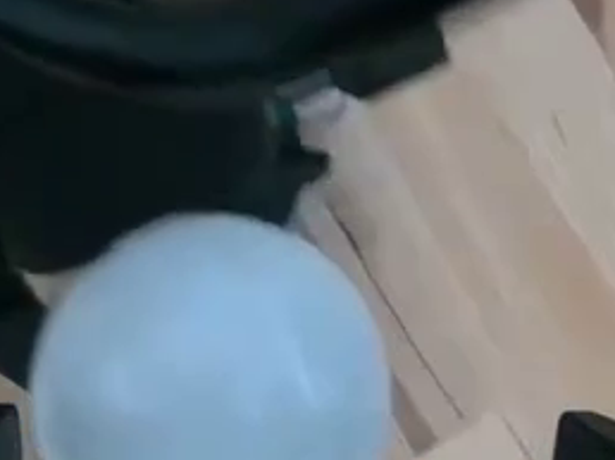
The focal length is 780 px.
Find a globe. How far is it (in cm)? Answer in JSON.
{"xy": [213, 392], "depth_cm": 11.5}
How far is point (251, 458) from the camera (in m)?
0.12
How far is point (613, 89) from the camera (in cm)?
27.0
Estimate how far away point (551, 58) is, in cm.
27.0
